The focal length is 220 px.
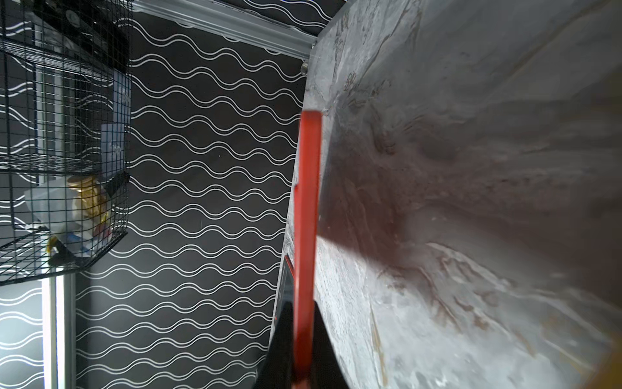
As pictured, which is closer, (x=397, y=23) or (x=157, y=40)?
(x=397, y=23)

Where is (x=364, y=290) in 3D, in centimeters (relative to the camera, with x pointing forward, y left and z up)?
(18.1, -5.1, -7.7)

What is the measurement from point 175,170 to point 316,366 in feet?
1.449

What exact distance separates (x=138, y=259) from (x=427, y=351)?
0.504 meters

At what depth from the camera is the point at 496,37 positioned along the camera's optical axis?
0.337 feet

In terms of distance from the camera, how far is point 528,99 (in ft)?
0.294

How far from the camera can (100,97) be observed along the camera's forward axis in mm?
368

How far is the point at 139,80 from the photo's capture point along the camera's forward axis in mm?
376

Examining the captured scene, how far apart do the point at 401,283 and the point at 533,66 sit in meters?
0.122

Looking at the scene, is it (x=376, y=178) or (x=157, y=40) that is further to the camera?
(x=157, y=40)

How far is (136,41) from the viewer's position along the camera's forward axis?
0.364 metres

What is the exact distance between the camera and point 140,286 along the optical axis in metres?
0.443

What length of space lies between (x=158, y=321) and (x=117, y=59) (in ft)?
1.535

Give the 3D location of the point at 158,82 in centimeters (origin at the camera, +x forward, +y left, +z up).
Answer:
(38.6, 25.6, 18.0)

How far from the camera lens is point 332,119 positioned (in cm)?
26.9

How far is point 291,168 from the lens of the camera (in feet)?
1.573

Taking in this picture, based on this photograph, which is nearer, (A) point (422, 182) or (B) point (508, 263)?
(B) point (508, 263)

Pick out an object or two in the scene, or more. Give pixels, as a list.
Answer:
- red-framed writing tablet (306,219)
